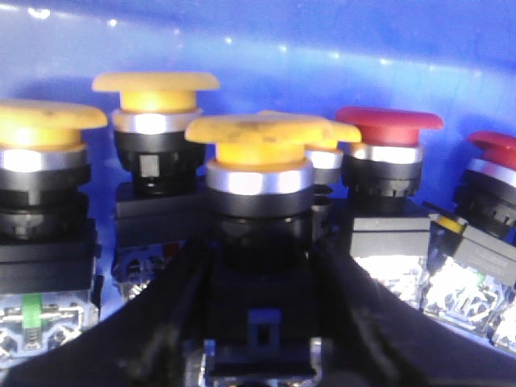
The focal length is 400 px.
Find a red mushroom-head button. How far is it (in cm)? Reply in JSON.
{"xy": [384, 126], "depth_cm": 13.9}
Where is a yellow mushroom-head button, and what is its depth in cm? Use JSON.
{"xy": [253, 141], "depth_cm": 8.8}
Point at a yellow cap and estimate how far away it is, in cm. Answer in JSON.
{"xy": [146, 92], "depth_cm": 11.4}
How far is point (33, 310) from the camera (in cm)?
11.9
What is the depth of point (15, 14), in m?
0.13
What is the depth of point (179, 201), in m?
0.12
